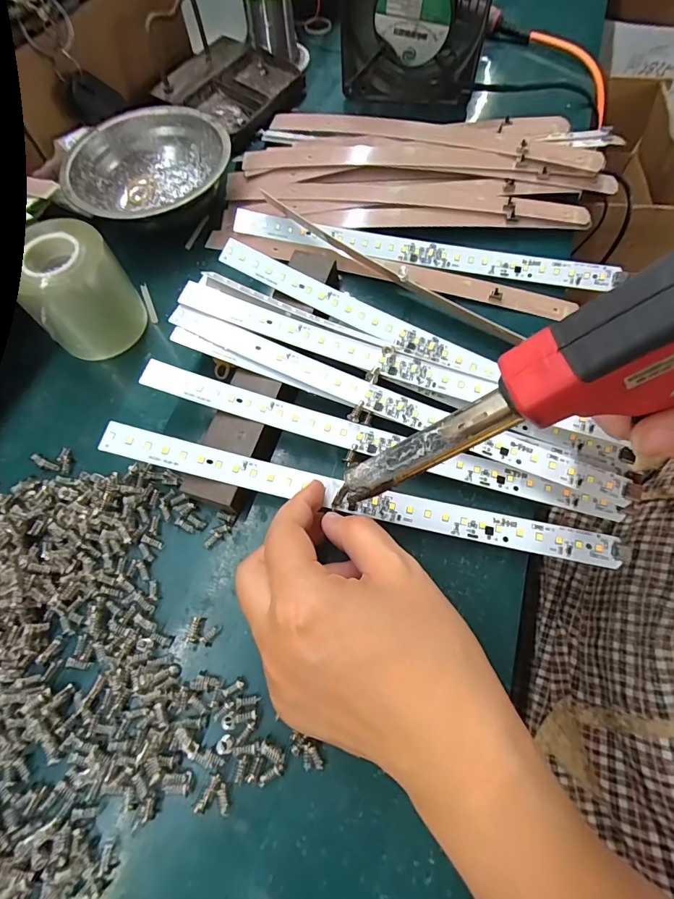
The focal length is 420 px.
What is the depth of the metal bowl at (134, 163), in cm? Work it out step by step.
Endpoints: (58, 181), (231, 146)
True size ≈ 14.1 cm
Apparent size = √((231 − 58)² + (181 − 146)²) = 177 px
Depth = focal length × true size / apparent size = 420 × 14.1 / 177 = 33.5 cm
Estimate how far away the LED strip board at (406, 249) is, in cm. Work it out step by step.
Endpoints: (233, 224), (620, 282)
True size ≈ 29.3 cm
Apparent size = √((620 − 233)² + (282 − 224)²) = 391 px
Depth = focal length × true size / apparent size = 420 × 29.3 / 391 = 31.5 cm
